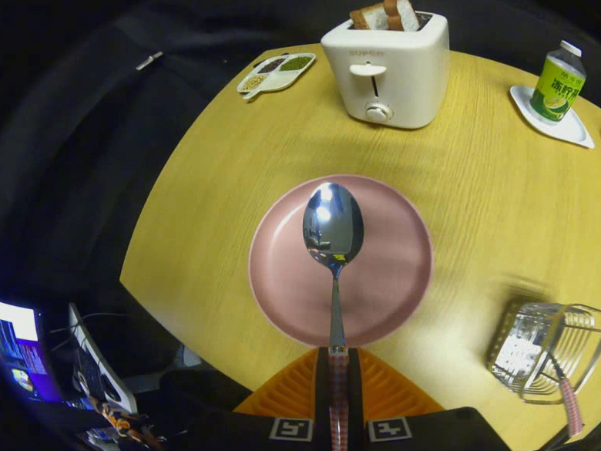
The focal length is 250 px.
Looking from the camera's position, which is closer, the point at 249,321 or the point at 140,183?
the point at 249,321

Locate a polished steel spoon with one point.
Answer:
(334,233)

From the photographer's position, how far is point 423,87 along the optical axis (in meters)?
0.21

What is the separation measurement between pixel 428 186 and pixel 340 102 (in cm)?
22.6

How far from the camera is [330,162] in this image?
0.33 meters

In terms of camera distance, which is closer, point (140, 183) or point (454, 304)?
point (454, 304)

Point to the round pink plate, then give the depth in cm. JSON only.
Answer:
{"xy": [290, 276], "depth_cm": 29.2}

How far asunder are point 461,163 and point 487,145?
0.191 ft

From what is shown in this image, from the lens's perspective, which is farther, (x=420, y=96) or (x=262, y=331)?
(x=262, y=331)

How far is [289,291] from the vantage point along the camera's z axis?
0.937 feet

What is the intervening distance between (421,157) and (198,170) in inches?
14.79

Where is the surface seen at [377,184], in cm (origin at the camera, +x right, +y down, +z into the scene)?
(8.3, -5.3, 26.7)

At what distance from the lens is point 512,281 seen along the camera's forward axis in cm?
18.8

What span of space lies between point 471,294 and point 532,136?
0.28 metres

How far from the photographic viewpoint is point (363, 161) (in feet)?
1.01

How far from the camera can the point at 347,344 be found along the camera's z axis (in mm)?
230

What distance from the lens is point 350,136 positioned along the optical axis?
33.2cm

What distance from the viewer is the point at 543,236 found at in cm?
18.4

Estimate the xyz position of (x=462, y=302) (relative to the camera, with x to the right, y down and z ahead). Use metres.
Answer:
(0.163, 0.087, 0.207)
